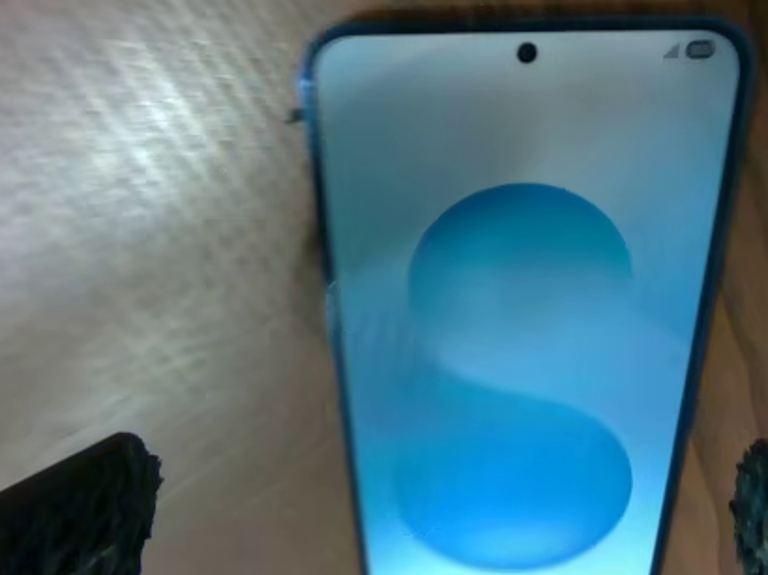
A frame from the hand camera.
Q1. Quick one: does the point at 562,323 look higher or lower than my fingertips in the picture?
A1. higher

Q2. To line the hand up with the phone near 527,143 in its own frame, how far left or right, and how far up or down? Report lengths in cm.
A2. 1.5 to the right, 4.3 up

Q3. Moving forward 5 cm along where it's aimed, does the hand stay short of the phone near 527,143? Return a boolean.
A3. false

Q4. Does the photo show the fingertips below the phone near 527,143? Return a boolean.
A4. true

